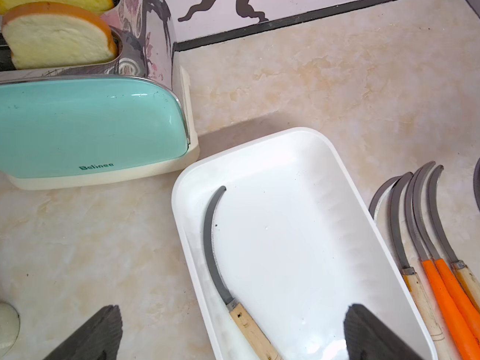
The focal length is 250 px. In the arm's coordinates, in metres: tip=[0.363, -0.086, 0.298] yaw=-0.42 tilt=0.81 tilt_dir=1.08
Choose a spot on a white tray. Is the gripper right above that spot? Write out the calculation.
White tray: at (305, 260)
Where the gripper would land: (215, 286)
Gap right in the image: about 0.138 m
Gap up in the image: about 0.032 m
Image right, in the arm's axes = (cos(yaw), sin(yaw)) = (cos(-0.42), sin(-0.42)) = (0.913, -0.408)
Image up, in the arm's axes = (-sin(yaw), cos(yaw)) = (0.408, 0.913)
Move = gap right * image right + gap up * image up = 0.138 * (0.913, -0.408) + 0.032 * (0.408, 0.913) = (0.139, -0.027) m
Goal = tip + move = (0.363, -0.086) + (0.139, -0.027) = (0.502, -0.113) m
Length of the move = sqrt(0.139^2 + (-0.027)^2) = 0.142 m
Lined up (within 0.02 m)? 0.142 >= 0.02, so no
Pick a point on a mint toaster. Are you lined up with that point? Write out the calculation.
Mint toaster: at (68, 126)
Where the gripper would land: (215, 286)
Gap right in the image: about -0.153 m
Gap up in the image: about 0.146 m
Image right, in the arm's axes = (cos(yaw), sin(yaw)) = (cos(-0.42), sin(-0.42)) = (0.913, -0.408)
Image up, in the arm's axes = (-sin(yaw), cos(yaw)) = (0.408, 0.913)
Move = gap right * image right + gap up * image up = -0.153 * (0.913, -0.408) + 0.146 * (0.408, 0.913) = (-0.080, 0.196) m
Goal = tip + move = (0.363, -0.086) + (-0.080, 0.196) = (0.283, 0.110) m
Length of the move = sqrt((-0.080)^2 + 0.196^2) = 0.212 m
Lined up (within 0.02 m)? 0.212 >= 0.02, so no
